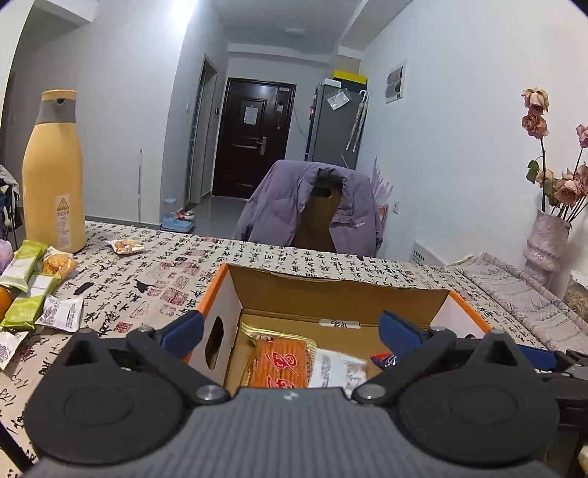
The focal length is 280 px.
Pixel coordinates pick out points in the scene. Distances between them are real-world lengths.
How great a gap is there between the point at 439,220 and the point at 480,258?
1.981 feet

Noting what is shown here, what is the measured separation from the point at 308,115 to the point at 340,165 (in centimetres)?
188.5

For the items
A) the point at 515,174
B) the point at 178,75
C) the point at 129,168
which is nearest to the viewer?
the point at 515,174

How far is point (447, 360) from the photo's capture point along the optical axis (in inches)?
3.16

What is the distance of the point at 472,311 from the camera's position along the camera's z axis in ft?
0.980

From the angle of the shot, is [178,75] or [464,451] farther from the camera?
[178,75]

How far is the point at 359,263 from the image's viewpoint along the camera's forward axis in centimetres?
60.8

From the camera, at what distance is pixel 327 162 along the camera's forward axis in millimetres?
2942

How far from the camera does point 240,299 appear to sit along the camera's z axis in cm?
35.1

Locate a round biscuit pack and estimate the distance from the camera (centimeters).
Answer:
[57,263], 32.0 centimeters

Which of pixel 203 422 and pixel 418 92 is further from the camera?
pixel 418 92

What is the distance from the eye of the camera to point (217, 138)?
429.4cm

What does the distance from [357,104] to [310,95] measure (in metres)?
1.784

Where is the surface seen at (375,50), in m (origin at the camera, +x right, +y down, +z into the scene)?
(0.942, -2.191, 2.422)

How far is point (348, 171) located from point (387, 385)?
1.169 m

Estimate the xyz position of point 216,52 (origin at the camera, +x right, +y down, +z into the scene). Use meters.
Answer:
(-1.074, -2.727, 3.091)

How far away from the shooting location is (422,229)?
148.9cm

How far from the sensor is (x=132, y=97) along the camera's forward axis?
6.824 feet
